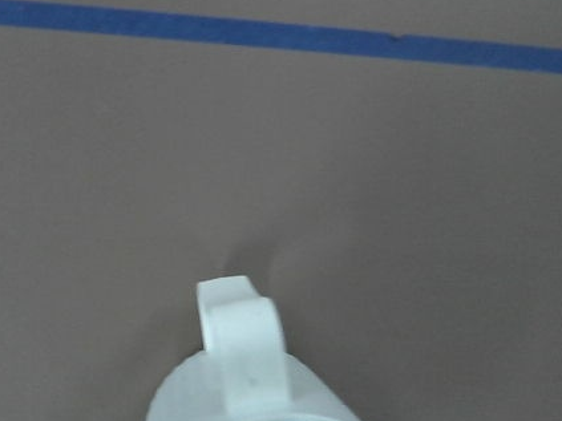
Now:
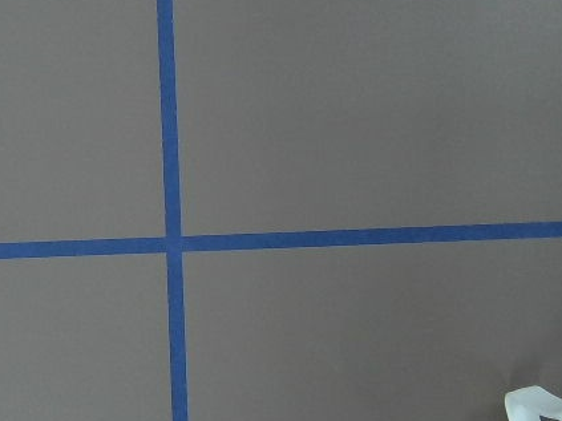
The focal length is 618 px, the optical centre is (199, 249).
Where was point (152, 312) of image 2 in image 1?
out of view
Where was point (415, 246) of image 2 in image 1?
[99, 36]
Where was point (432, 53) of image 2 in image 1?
out of view
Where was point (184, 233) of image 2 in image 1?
out of view
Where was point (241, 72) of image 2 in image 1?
out of view
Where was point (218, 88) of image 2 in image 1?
out of view
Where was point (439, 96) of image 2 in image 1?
out of view
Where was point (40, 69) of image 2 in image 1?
out of view
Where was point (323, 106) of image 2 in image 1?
out of view
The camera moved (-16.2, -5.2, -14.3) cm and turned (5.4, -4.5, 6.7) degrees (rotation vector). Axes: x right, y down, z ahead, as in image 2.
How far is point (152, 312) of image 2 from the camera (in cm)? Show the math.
In image 1: out of view, so can't triangulate
Estimated depth ≈ 38.8 cm
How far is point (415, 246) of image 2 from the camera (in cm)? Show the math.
In image 1: (99, 36)
Lens distortion: small
With the camera's turn undone = (99, 36) rotated by (-5.4, 4.5, -6.7) degrees = (130, 111)
Parallax in x = 130 - 415 = -285 px
Pixels from centre = 130 - 199 = -69 px
Depth = (focal length · move right - pixels from centre · move ahead) / parallax = (618 · (-16.2) - (-69) · (-14.3)) / (-285) = (-10011.6 - 986.7) / (-285) = -10998.3 / (-285) = 38.6 cm
